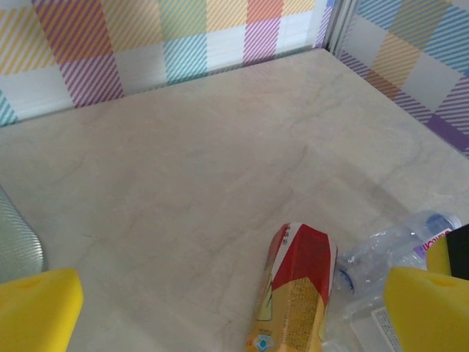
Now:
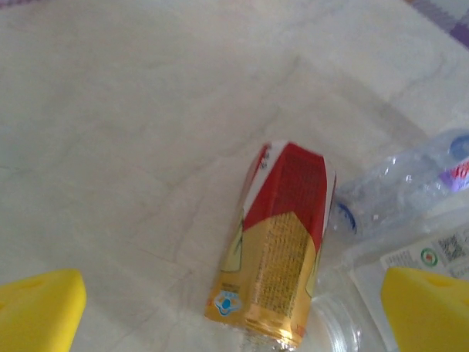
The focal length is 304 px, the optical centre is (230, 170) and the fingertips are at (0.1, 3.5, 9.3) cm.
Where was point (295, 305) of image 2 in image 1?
[311, 346]
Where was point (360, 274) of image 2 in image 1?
[358, 325]
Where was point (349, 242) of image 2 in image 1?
[349, 300]
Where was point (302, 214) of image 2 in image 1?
[314, 278]
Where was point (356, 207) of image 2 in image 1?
[354, 272]
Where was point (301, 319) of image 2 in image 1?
out of view
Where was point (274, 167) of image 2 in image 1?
[292, 243]
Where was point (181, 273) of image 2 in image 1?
[223, 322]
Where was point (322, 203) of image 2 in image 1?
[327, 270]
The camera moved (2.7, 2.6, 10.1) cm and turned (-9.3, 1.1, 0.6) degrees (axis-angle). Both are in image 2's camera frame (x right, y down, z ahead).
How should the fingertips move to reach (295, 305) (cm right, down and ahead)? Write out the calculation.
Match in image 1: (311, 346)
Lens distortion: small, but there's too little parallax to triangulate reliably
Estimated depth ≈ 18.5 cm
Right of the camera = (x - centre x) * depth / focal length = (295 - 230) * 18.5 / 304 = 4.0 cm
Down from the camera = (y - centre y) * depth / focal length = (305 - 170) * 18.5 / 304 = 8.2 cm
Offset = (right, down, depth) - fingertips = (4.0, 8.2, 18.5) - (0.1, 3.5, 9.3) = (3.9, 4.7, 9.2) cm
Between the fingers? no
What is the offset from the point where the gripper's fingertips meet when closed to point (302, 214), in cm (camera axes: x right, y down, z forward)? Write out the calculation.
Match in image 1: (314, 278)
Lens distortion: small, but there's too little parallax to triangulate reliably
Estimated depth ≈ 21.0 cm
Right of the camera = (x - centre x) * depth / focal length = (302 - 230) * 21.0 / 304 = 5.0 cm
Down from the camera = (y - centre y) * depth / focal length = (214 - 170) * 21.0 / 304 = 3.0 cm
Offset = (right, down, depth) - fingertips = (5.0, 3.0, 21.0) - (0.1, 3.5, 9.3) = (4.9, -0.5, 11.7) cm
Between the fingers? no
